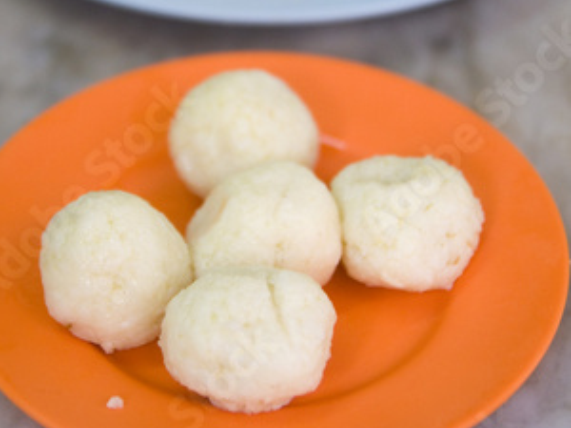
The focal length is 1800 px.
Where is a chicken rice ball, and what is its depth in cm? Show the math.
Position in the image: (248, 337)
Edges: (160, 345), (332, 330)
Apparent size = sqrt((332 - 160)^2 + (345 - 330)^2) = 173 px
Physical size: about 4.6 cm
Depth = focal length * physical size / apparent size = 1800 * 4.6 / 173 = 47.9 cm
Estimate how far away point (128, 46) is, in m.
0.655
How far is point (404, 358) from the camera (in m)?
0.504
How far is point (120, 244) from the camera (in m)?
0.504
